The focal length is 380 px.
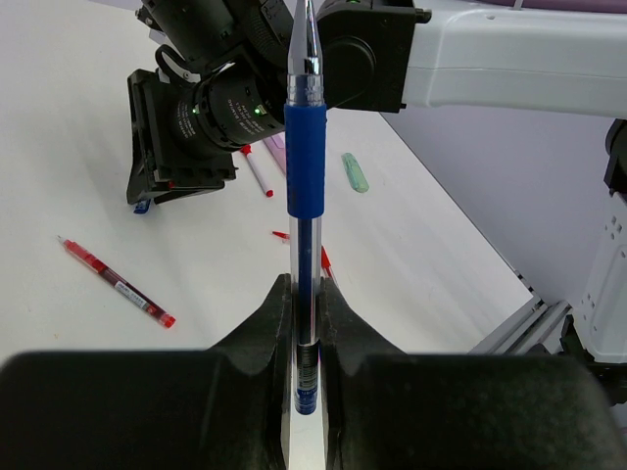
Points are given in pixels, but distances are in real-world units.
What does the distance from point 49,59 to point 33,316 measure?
0.34 metres

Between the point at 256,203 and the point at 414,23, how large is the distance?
30.6cm

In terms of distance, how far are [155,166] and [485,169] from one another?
708 mm

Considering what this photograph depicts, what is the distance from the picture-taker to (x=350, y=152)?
65.8 cm

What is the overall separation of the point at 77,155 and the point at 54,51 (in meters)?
0.18

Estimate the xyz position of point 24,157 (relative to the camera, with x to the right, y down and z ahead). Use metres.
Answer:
(-0.274, -0.077, 0.356)

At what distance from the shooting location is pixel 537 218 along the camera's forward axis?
0.76 meters

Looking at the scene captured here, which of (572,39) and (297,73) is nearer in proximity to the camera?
(297,73)

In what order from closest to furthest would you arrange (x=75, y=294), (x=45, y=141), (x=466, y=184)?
(x=75, y=294) → (x=45, y=141) → (x=466, y=184)

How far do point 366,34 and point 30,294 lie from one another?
301 mm

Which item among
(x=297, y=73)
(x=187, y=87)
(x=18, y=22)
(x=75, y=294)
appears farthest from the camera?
(x=18, y=22)

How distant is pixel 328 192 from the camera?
0.57 m

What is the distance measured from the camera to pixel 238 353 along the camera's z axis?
0.07 meters

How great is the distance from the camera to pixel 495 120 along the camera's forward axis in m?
0.78

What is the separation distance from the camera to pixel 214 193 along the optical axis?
449mm

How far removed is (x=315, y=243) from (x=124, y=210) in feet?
1.08

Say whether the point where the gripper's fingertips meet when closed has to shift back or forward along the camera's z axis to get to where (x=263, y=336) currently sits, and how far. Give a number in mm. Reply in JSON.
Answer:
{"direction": "back", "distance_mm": 62}

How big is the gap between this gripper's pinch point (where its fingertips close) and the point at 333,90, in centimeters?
12.9

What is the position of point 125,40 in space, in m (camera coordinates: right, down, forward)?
(-0.276, -0.289, 0.550)

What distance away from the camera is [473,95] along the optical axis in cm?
23.3

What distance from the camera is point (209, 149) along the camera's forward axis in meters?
0.30

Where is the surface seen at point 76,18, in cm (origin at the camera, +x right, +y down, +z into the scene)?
(-33.2, -30.7, 52.6)

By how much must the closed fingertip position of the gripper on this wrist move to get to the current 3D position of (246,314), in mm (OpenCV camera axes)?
(-65, 55, 222)

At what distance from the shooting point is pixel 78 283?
31.1 centimetres

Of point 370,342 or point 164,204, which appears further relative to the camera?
point 164,204

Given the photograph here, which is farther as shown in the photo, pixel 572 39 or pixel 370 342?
pixel 572 39

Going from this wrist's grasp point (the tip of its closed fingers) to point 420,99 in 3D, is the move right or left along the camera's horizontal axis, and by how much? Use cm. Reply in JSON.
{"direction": "right", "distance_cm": 6.7}
